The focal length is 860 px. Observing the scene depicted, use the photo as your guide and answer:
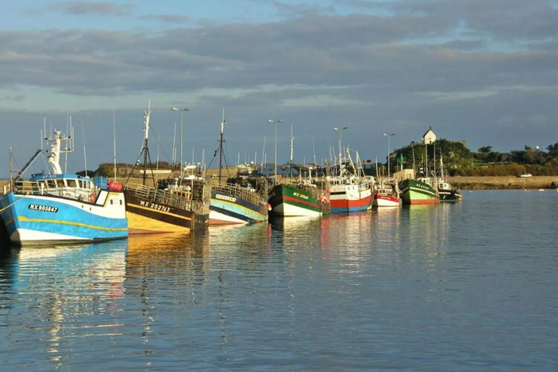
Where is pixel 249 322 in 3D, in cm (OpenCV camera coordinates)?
(-84, 395, 2488)

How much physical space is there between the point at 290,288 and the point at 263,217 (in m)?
42.8

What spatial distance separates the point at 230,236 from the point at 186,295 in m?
27.7

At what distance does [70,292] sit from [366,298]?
1039cm

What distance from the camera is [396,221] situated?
260 ft

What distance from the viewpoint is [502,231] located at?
208 feet

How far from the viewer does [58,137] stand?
51.2 m

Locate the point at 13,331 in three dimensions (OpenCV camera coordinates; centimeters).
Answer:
(-725, 398, 2350)

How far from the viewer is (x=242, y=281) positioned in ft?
110

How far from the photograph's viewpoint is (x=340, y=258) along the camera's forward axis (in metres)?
42.9

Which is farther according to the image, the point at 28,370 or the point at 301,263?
the point at 301,263

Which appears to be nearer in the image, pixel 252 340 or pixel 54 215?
pixel 252 340

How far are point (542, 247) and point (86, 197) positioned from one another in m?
26.1

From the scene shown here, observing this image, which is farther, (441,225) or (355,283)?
(441,225)

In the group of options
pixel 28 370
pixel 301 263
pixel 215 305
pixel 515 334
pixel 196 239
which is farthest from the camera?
pixel 196 239

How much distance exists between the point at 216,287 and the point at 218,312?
5.30 m

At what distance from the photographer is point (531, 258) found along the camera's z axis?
4300 centimetres

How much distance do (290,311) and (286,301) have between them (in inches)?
74.6

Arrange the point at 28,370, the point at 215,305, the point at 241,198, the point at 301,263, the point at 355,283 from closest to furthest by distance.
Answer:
the point at 28,370 < the point at 215,305 < the point at 355,283 < the point at 301,263 < the point at 241,198

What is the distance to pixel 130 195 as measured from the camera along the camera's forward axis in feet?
174

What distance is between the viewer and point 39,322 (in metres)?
24.8

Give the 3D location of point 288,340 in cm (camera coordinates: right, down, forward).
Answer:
(26, 405, 2252)

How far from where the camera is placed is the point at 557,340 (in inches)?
895
